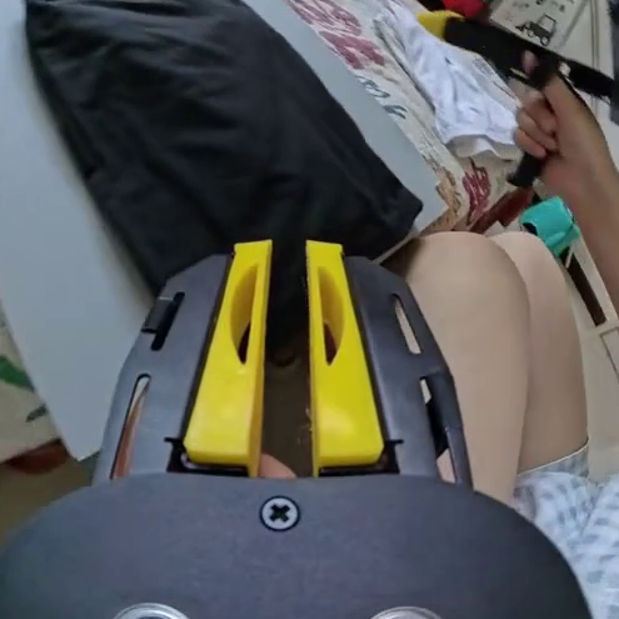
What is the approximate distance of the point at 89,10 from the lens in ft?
0.576

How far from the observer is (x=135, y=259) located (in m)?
0.190

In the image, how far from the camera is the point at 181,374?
0.077 meters

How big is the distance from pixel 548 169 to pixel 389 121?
0.214 m

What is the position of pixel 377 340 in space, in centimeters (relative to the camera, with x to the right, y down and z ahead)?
(1.7, 0.8, 8.7)

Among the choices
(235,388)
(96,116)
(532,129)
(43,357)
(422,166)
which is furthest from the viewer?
(422,166)

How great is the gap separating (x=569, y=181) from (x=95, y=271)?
1.247 ft

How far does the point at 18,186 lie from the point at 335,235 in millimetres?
223

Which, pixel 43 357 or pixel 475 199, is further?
pixel 475 199

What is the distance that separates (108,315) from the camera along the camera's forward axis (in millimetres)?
177

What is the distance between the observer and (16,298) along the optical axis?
0.150 metres

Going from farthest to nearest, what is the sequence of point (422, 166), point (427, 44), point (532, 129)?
point (427, 44) → point (422, 166) → point (532, 129)

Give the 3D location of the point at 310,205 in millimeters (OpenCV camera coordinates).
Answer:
(1, -75, 247)

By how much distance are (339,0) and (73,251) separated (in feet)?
2.433

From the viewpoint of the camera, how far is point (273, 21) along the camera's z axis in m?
0.357

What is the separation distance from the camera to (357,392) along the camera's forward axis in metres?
0.078

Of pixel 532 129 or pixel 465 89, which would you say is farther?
pixel 465 89

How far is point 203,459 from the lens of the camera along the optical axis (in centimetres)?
6.7

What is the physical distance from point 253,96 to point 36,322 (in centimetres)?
22.7

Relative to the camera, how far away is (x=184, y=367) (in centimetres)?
7.8

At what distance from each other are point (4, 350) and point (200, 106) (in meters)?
0.209

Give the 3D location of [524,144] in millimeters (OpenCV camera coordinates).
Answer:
(199, -139, 260)

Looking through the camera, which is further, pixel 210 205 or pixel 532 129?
pixel 532 129
